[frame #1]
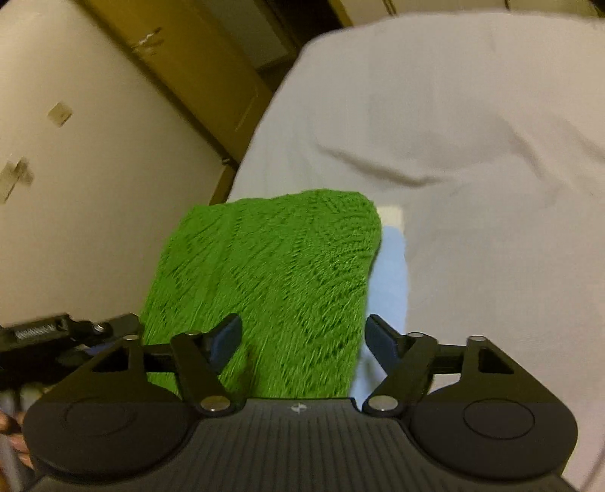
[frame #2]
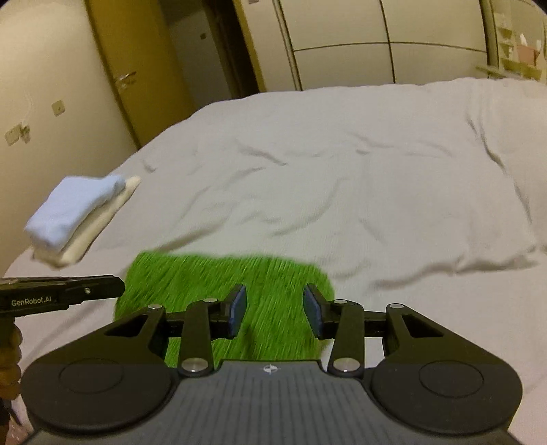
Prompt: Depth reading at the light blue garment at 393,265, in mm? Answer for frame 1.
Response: Depth: 197 mm.

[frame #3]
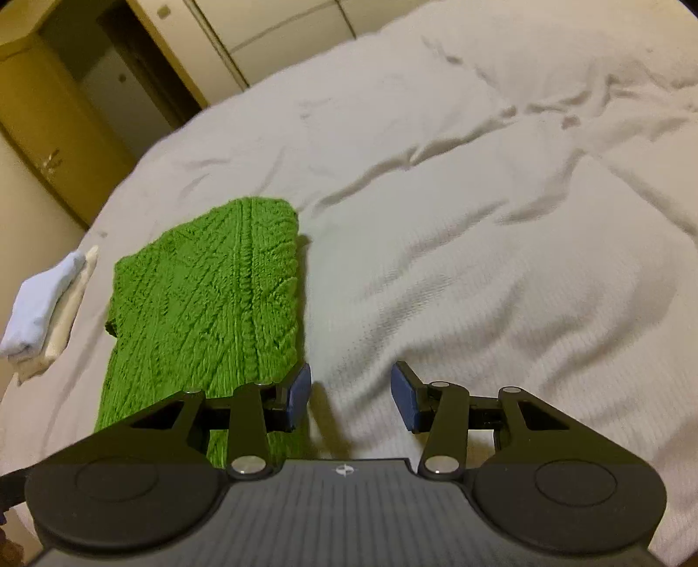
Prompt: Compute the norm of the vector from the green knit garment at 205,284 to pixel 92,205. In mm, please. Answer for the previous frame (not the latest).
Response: 435 mm

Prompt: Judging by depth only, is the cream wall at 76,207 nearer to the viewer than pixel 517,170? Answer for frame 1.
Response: no

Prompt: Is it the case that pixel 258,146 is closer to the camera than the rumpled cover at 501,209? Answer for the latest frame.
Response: no

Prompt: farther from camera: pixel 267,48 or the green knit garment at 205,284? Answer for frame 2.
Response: Pixel 267,48.

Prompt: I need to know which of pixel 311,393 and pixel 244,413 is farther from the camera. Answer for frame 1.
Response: It's pixel 311,393.

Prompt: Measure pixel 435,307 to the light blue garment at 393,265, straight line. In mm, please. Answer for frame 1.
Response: Around 73 mm, point to point.

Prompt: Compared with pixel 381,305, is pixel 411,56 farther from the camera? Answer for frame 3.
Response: yes

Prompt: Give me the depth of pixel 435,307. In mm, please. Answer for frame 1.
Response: 230 mm from the camera.

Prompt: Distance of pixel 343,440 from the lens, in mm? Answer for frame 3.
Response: The camera is 148 mm from pixel 343,440.

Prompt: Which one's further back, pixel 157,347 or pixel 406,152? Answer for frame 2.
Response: I think pixel 406,152.

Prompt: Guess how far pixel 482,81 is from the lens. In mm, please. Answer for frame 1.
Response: 279 mm or so.

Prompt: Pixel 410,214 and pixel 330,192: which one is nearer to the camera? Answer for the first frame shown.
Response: Pixel 330,192.

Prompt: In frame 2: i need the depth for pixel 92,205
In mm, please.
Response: That's 455 mm.

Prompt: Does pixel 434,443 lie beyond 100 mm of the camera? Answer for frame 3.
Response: no

